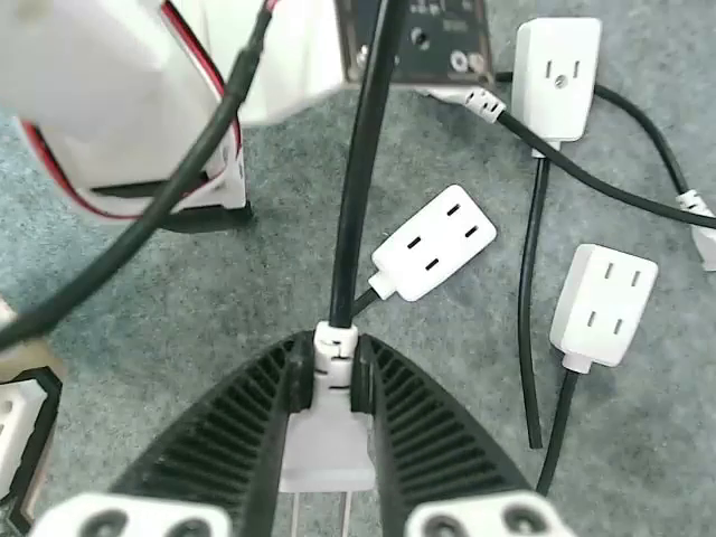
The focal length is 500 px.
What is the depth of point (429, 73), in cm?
12.2
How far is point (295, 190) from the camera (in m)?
0.231
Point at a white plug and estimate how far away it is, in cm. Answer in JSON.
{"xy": [557, 49], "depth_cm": 21.0}
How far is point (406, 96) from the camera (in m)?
0.235
